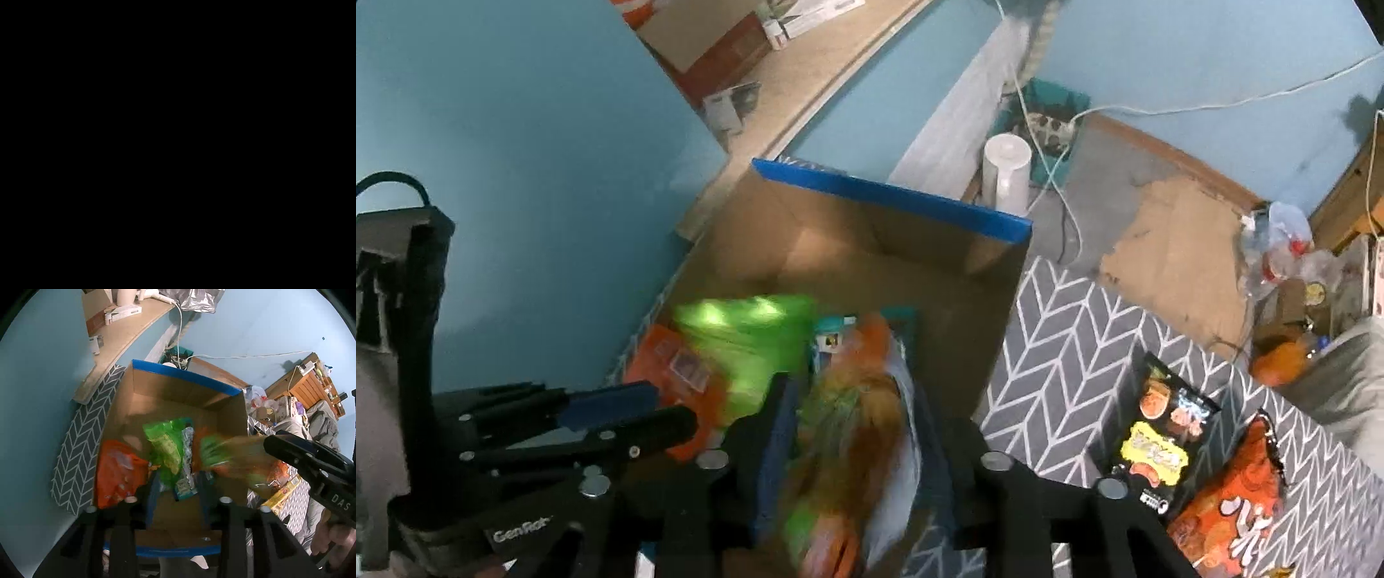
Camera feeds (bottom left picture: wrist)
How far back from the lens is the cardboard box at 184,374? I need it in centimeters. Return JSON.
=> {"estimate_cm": 21.3}
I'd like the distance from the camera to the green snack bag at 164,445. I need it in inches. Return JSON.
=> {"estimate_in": 8.6}
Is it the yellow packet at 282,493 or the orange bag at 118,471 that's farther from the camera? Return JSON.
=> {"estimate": "yellow packet"}
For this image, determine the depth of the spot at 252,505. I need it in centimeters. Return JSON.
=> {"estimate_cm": 29.2}
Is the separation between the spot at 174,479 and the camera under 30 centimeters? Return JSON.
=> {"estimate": true}
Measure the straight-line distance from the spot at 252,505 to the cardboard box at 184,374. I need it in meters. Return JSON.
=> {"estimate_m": 0.355}
